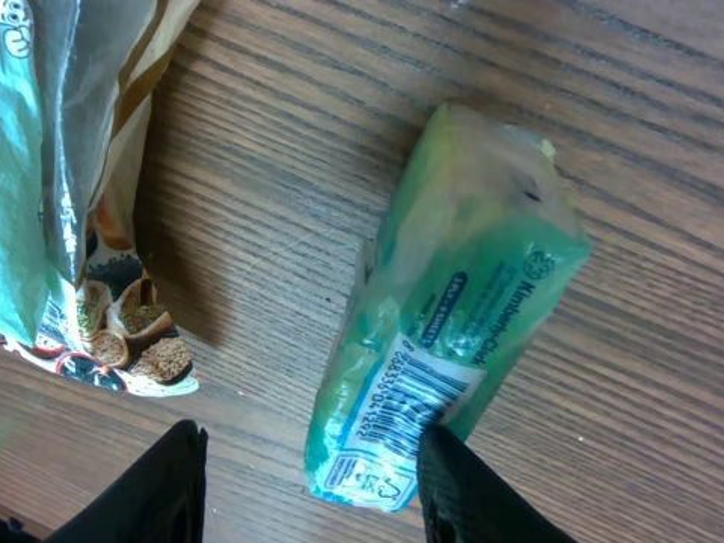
The spot at (326, 414) lies at roughly 100 mm from the camera.
The photo places the spot at (178, 159) at a depth of 132 mm.
The depth at the spot at (435, 448) is 85 mm.
From the lens, the spot at (506, 418) is about 152 mm away.
Out of the spot at (239, 219) and the spot at (429, 230), closest to the camera is the spot at (429, 230).
As the crow flies, the spot at (435, 448) to the spot at (76, 319) is 85 mm.
The direct distance between the spot at (326, 414) and the spot at (178, 159) works out to 81 mm.
The distance between the lens and the spot at (76, 319) is 109 mm.
